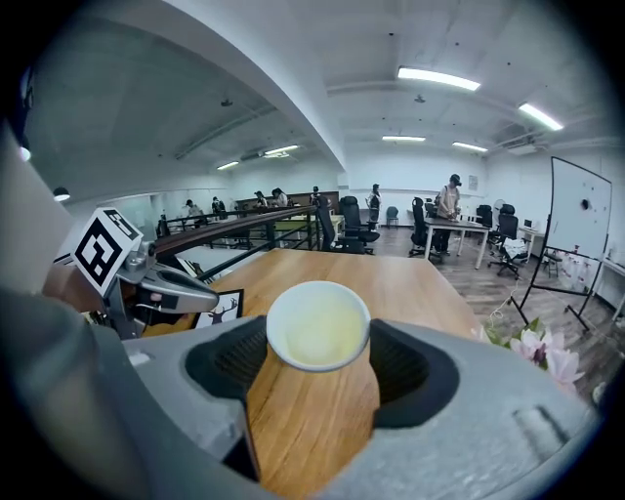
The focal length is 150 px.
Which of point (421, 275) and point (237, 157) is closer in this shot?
point (421, 275)

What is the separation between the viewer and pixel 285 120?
325.1 cm

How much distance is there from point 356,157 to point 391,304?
5.808 m

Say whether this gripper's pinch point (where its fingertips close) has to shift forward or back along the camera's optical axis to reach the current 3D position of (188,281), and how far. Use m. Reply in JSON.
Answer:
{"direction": "forward", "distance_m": 0.072}

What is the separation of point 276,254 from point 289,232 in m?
0.625

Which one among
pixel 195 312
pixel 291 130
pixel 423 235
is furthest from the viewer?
pixel 291 130

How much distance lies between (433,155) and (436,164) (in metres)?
0.340

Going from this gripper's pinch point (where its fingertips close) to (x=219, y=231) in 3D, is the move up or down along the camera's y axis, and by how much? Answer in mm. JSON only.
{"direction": "up", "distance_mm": 127}

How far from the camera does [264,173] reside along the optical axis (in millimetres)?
5875

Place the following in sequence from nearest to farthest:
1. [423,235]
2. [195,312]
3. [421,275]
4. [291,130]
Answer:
[195,312]
[421,275]
[423,235]
[291,130]

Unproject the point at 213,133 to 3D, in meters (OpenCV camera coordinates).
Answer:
(-3.027, -3.310, 3.182)

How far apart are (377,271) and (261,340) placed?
2.158 ft

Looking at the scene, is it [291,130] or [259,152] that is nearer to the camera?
[291,130]

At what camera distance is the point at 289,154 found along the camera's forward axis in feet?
17.001

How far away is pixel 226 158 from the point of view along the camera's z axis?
16.860 ft

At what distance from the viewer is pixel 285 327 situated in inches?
3.83

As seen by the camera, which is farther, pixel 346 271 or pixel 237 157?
pixel 237 157

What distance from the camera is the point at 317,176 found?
5.461m

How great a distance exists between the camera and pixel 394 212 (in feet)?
16.945

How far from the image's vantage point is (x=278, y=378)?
229 mm

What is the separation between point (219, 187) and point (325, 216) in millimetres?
6284

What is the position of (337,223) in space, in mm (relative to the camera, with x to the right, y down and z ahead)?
(357, -389, 2488)

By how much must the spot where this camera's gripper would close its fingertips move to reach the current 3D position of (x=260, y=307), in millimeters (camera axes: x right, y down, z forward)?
(-176, 146, 337)

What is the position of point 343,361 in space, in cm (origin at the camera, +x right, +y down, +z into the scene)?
(1.6, 6.9, 7.4)

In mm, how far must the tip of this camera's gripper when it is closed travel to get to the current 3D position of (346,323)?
30

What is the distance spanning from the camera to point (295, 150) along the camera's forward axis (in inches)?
206.87

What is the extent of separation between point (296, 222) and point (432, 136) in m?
5.383
